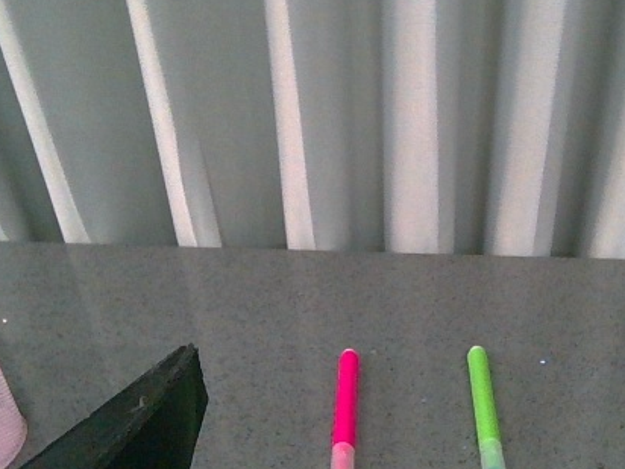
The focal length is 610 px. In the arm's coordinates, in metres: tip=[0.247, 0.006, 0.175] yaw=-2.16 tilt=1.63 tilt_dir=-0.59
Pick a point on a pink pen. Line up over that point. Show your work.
Pink pen: at (346, 406)
Spot straight below the gripper: below the image
Offset right in the image ~ -0.049 m
Offset up in the image ~ 0.258 m
Image right, in the arm's axes = (cos(yaw), sin(yaw)) = (cos(-2.16), sin(-2.16)) = (-0.556, -0.831)
Image up, in the arm's axes = (-sin(yaw), cos(yaw)) = (0.831, -0.556)
Move = offset right * image right + offset up * image up = -0.049 * (-0.556, -0.831) + 0.258 * (0.831, -0.556) = (0.242, -0.103) m
Goal = tip + move = (0.247, 0.006) + (0.242, -0.103) = (0.489, -0.097) m
Distance to move = sqrt(0.242**2 + (-0.103)**2) = 0.263 m
Lined up to begin with (within 0.02 m)? 0.263 >= 0.02, so no
